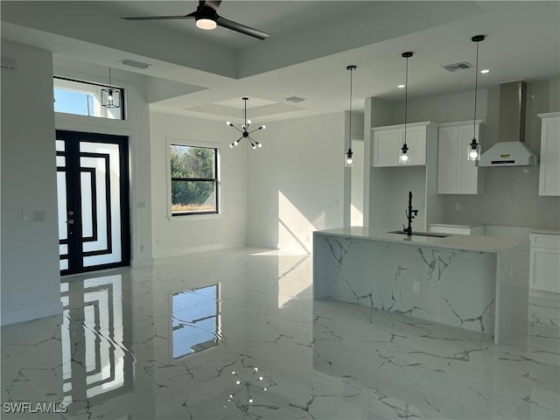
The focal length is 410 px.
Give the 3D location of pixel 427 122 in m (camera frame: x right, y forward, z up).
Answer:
(2.23, 6.20, 1.33)

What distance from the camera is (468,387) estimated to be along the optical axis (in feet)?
9.78

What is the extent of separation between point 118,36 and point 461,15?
343 cm

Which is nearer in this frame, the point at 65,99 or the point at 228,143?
the point at 65,99

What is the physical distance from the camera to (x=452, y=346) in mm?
3750

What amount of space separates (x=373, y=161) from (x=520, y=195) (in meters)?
2.21

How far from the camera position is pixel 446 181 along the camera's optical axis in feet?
20.8

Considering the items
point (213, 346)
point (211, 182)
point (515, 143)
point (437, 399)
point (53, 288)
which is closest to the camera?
point (437, 399)

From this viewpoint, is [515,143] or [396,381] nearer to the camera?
[396,381]

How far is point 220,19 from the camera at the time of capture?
3059 mm

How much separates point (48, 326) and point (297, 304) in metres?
2.76

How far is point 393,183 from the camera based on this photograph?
721 centimetres

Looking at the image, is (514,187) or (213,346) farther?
(514,187)

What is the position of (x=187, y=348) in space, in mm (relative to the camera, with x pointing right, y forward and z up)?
(-838, 3717, -1259)

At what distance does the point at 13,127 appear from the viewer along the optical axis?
4.32m

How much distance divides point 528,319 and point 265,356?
3001 mm

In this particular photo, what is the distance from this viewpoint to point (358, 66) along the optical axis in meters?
4.96

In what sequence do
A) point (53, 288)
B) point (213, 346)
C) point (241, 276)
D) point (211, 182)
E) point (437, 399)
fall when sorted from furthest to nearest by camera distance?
1. point (211, 182)
2. point (241, 276)
3. point (53, 288)
4. point (213, 346)
5. point (437, 399)

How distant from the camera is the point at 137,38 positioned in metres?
4.57

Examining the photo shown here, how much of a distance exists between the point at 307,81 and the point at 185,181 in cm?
418

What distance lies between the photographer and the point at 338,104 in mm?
7379

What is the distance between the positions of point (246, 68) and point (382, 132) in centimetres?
253

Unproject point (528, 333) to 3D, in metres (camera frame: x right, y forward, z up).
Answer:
(2.48, 4.07, -1.23)
